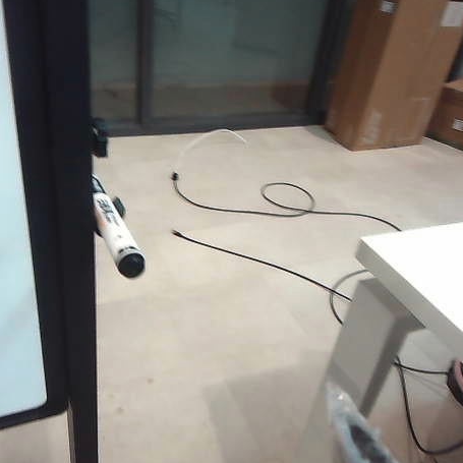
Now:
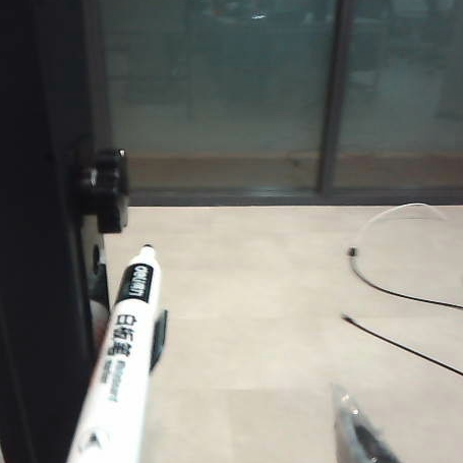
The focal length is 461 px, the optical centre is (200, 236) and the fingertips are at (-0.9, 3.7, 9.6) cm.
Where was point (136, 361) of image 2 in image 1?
[118, 214]
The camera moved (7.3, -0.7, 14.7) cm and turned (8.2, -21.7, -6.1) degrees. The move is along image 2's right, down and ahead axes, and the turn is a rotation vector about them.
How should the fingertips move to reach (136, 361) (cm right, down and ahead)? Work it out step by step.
Same point in image 1: (118, 214)
Lens distortion: small
With the camera's turn undone = (118, 214) rotated by (-8.2, 21.7, 6.1) degrees = (294, 282)
Parallax in x = 294 - 136 = 158 px
Pixels from centre = 294 - 200 = 94 px
Depth = (focal length * move right - pixels from centre * move ahead) / parallax = (461 * 7.3 - 94 * 14.7) / 158 = (3365.3 - 1381.8) / 158 = 1983.5 / 158 = 12.6 cm
Right of the camera = (x - centre x) * depth / focal length = (136 - 200) * 12.6 / 461 = -1.7 cm
Down from the camera = (y - centre y) * depth / focal length = (361 - 236) * 12.6 / 461 = 3.4 cm
Offset = (right, down, depth) - fingertips = (-1.7, 3.4, 12.6) - (-0.9, 3.7, 9.6) = (-0.8, -0.3, 3.0) cm
Between the fingers? no
